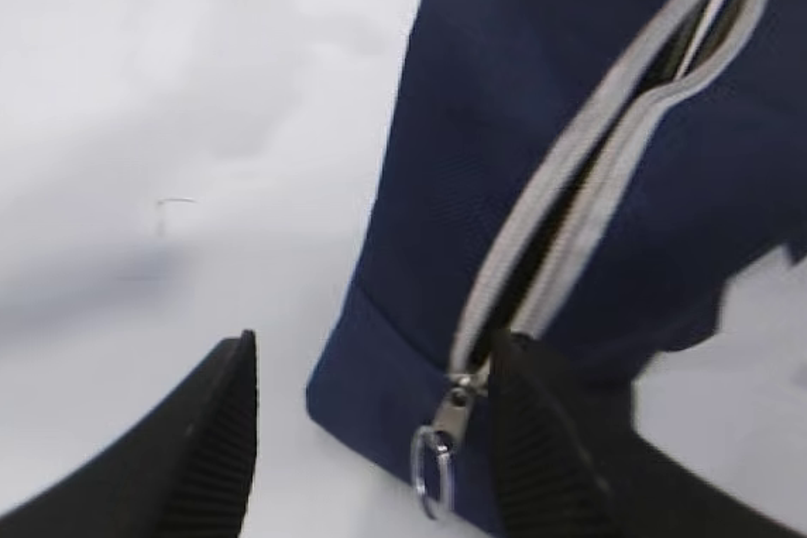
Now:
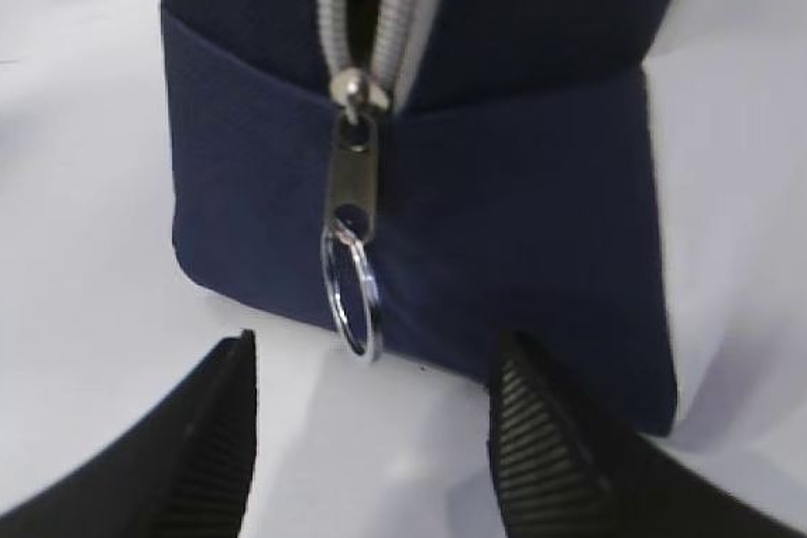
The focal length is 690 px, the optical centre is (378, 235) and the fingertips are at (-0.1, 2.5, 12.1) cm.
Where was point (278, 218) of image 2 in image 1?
[390, 409]
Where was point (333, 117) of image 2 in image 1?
[448, 388]
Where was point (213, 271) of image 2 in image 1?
[330, 420]
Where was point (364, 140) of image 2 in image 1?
[464, 404]
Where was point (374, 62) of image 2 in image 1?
[478, 372]
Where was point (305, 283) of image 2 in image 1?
[394, 450]
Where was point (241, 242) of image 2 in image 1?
[358, 409]
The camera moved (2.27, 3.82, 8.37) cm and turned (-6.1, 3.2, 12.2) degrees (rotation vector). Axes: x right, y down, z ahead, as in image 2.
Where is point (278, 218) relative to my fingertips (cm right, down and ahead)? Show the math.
Same point in image 1: (390, 409)
Lens distortion: small
Without the rotation = (390, 409) rotated by (6.1, -3.2, -12.2) degrees = (380, 331)
Parallax in y = 331 - 218 = 113 px
Pixels from centre = 331 - 235 = 96 px
Depth = (focal length * move down - pixels from centre * move ahead) / parallax = (690 * 3.82 - 96 * 8.37) / 113 = (2635.8 - 803.52) / 113 = 1832.28 / 113 = 16.2 cm
Right of the camera = (x - centre x) * depth / focal length = (278 - 378) * 16.2 / 690 = -2.3 cm
Down from the camera = (y - centre y) * depth / focal length = (218 - 235) * 16.2 / 690 = -0.4 cm
Offset = (right, down, depth) - fingertips = (-2.3, -0.4, 16.2) - (-0.1, 2.5, 12.1) = (-2.2, -2.9, 4.1) cm
If I closed now, would that point be between the fingertips? no
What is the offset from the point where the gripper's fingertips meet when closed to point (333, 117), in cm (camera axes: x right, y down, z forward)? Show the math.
Same point in image 1: (448, 388)
Lens distortion: small
Without the rotation = (448, 388) rotated by (6.1, -3.2, -12.2) degrees = (431, 299)
Parallax in y = 299 - 117 = 182 px
Pixels from centre = 299 - 235 = 64 px
Depth = (focal length * move down - pixels from centre * move ahead) / parallax = (690 * 3.82 - 64 * 8.37) / 182 = (2635.8 - 535.68) / 182 = 2100.12 / 182 = 11.5 cm
Right of the camera = (x - centre x) * depth / focal length = (333 - 378) * 11.5 / 690 = -0.8 cm
Down from the camera = (y - centre y) * depth / focal length = (117 - 235) * 11.5 / 690 = -2.0 cm
Offset = (right, down, depth) - fingertips = (-0.8, -2.0, 11.5) - (-0.1, 2.5, 12.1) = (-0.7, -4.5, -0.6) cm
If I closed now, would that point be between the fingertips? no
